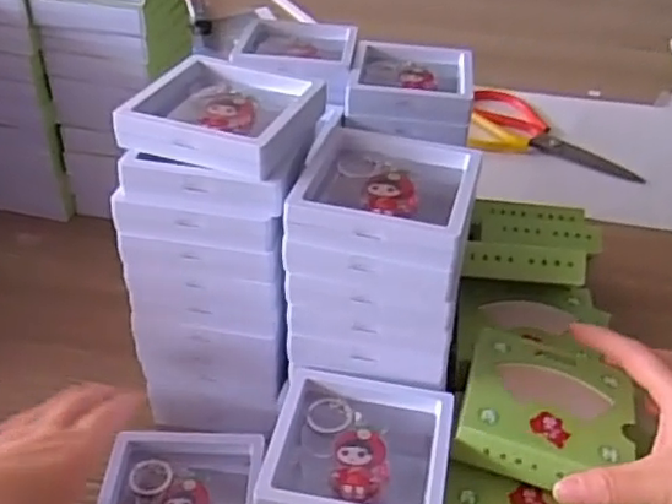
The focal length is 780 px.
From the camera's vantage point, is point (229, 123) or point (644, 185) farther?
point (644, 185)

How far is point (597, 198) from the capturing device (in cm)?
78.3

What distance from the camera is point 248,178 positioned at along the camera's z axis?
0.41 metres

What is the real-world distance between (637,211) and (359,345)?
0.45 metres

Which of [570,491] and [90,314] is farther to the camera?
[90,314]

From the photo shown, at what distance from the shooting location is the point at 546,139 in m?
0.85

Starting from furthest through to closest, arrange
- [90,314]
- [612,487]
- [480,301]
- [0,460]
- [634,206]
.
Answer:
[634,206], [90,314], [480,301], [612,487], [0,460]

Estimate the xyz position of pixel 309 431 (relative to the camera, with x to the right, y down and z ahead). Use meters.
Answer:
(-0.014, 0.096, 0.418)

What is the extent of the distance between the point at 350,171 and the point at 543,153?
0.46 metres

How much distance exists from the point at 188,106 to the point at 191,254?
0.09m

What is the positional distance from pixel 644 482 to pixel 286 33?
0.43 m

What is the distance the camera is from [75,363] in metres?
0.56

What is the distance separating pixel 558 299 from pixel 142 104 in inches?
11.97

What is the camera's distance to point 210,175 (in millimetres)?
410

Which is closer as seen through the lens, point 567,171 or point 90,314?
point 90,314

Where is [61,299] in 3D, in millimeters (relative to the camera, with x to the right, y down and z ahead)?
(-214, 37, 614)

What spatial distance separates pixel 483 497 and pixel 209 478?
164 millimetres

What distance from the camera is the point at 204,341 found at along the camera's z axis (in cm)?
47.3

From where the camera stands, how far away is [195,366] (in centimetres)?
49.0

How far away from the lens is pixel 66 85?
648mm

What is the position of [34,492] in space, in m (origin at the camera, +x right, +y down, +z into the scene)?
(-0.128, 0.102, 0.333)

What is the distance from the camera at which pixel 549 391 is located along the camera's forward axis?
429 mm

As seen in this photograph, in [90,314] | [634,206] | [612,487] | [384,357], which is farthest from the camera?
[634,206]
